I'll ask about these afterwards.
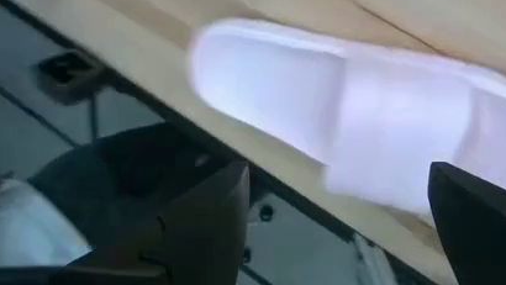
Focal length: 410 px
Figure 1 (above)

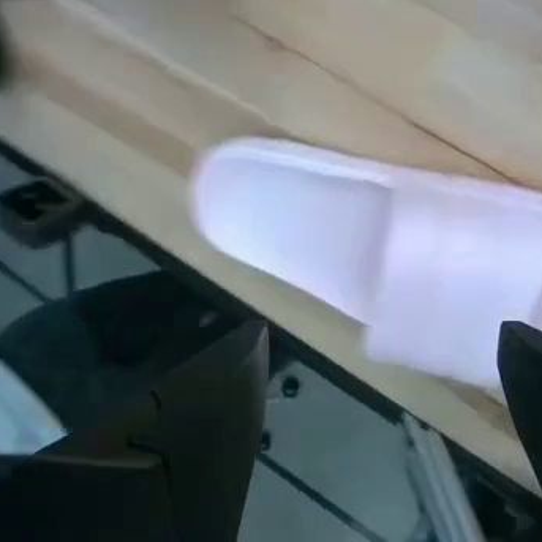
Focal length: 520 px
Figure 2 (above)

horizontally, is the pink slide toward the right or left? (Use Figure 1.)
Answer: right
